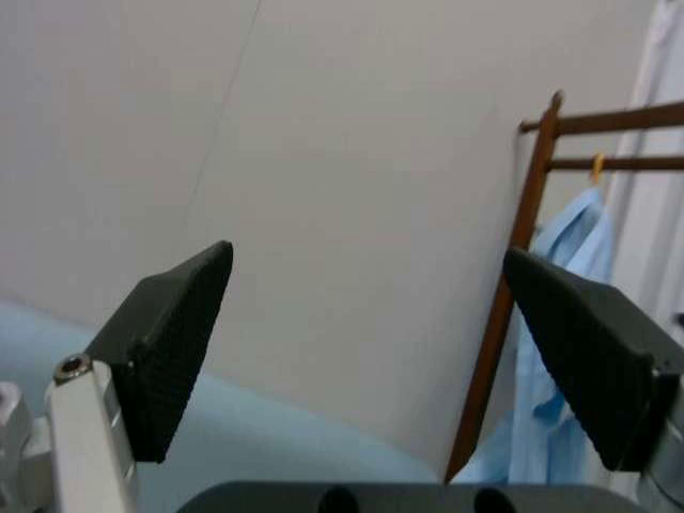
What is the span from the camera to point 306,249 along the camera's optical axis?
623mm

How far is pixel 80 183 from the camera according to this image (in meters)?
0.48

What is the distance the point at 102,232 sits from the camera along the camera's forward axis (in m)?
0.50

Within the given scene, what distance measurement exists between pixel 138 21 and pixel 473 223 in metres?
0.68

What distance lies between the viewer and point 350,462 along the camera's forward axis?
2.109 feet

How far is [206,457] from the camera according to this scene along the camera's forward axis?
0.55 meters

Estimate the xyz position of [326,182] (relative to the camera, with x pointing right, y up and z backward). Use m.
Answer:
(-0.024, 0.105, -0.629)

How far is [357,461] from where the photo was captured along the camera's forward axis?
25.56 inches

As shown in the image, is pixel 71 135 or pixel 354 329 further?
pixel 354 329

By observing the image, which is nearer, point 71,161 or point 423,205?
point 71,161

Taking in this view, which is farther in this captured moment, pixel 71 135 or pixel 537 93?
pixel 537 93

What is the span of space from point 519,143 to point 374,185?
39.2 centimetres

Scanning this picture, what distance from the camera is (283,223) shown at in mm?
605

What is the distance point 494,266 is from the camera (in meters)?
0.81

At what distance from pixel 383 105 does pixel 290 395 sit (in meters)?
0.44

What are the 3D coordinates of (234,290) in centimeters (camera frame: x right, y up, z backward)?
(-17.7, -3.9, -58.2)

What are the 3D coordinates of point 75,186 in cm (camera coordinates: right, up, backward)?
(-37.1, 7.7, -48.0)

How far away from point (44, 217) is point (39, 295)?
0.08 metres

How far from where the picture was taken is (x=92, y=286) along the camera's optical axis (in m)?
0.49

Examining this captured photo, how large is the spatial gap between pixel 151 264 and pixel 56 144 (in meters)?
0.17

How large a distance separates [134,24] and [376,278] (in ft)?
1.65
